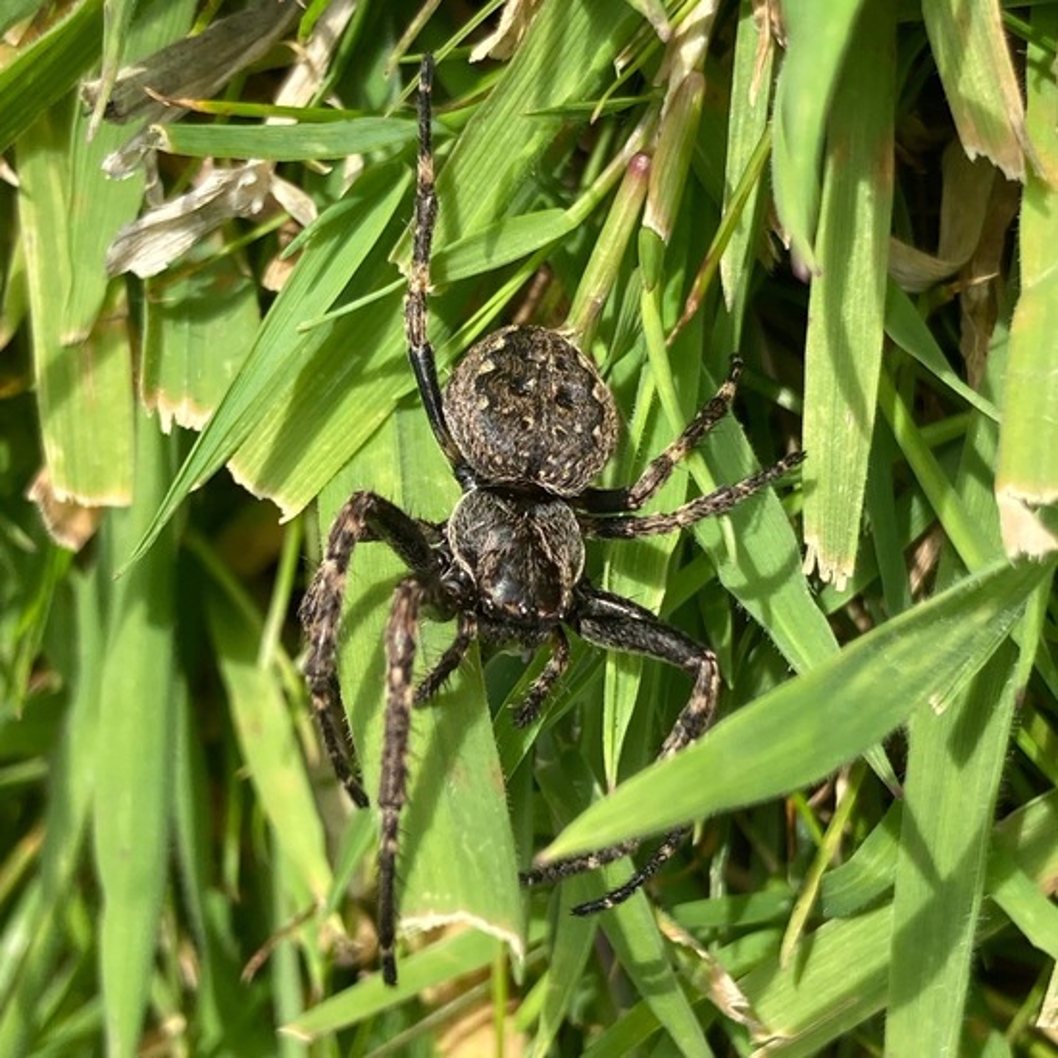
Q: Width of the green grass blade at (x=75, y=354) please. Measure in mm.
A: 4 millimetres
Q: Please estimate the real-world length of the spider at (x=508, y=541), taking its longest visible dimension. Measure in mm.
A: 41 millimetres
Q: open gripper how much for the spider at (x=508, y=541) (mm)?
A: 21 millimetres
